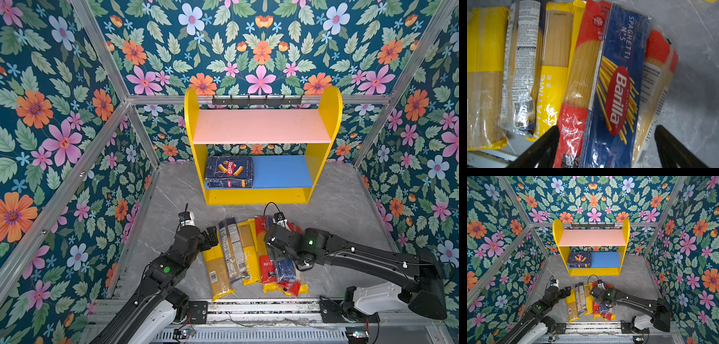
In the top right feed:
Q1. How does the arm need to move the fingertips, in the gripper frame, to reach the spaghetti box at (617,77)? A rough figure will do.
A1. right by 17 millimeters / up by 13 millimeters / forward by 65 millimeters

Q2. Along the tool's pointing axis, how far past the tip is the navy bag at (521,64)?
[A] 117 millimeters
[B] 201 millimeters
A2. A

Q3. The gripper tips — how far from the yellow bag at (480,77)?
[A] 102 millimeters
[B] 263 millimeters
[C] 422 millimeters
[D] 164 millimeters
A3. B

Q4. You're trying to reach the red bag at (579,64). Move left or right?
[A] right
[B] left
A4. B

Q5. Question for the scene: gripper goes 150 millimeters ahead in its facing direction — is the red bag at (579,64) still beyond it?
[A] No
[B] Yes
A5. A

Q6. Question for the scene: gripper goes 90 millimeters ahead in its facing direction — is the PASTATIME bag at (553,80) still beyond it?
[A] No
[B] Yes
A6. B

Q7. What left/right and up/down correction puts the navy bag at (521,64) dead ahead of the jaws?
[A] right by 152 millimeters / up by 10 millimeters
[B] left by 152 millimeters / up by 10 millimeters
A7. B

